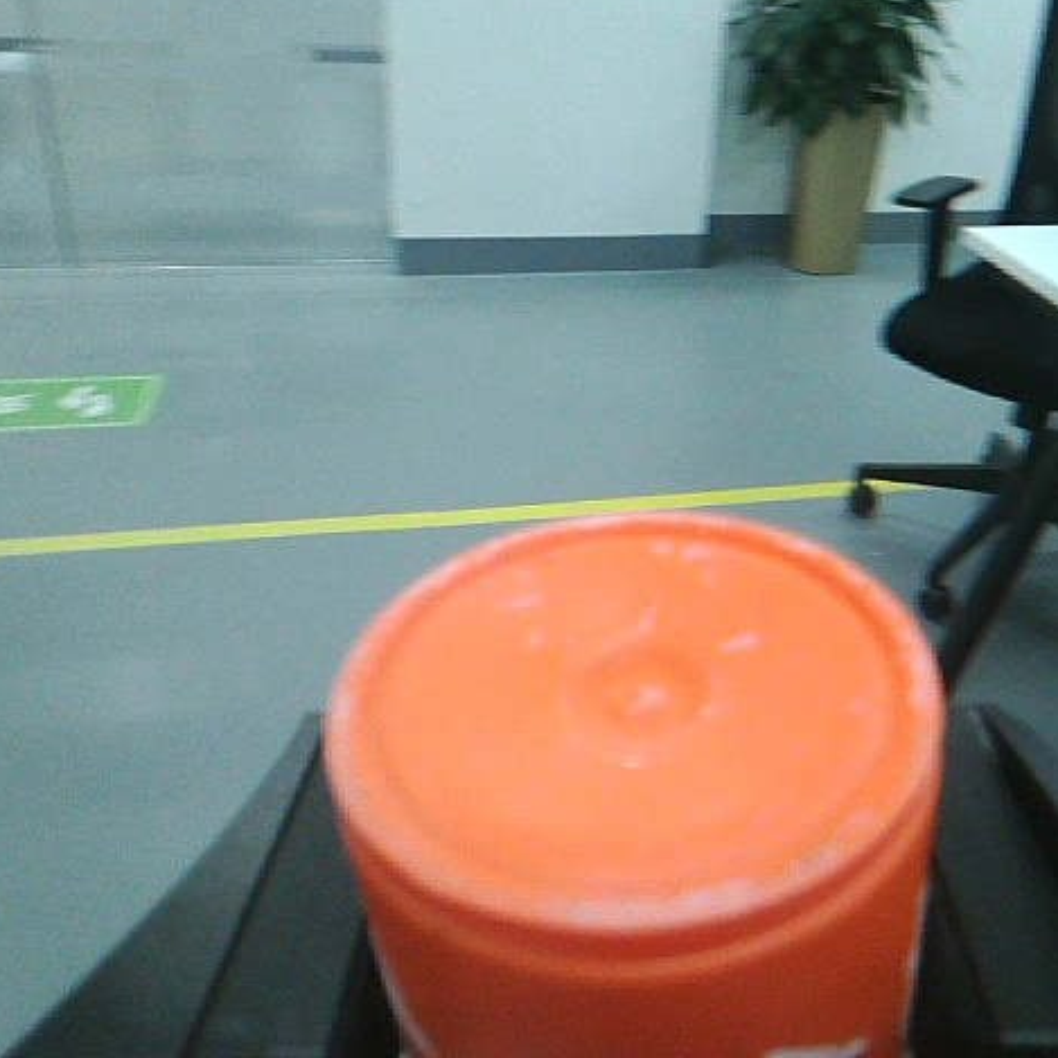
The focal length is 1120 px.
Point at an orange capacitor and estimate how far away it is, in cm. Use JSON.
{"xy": [639, 743], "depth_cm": 7.9}
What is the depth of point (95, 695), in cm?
174.0
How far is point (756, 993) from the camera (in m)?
0.073
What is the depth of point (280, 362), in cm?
303.2
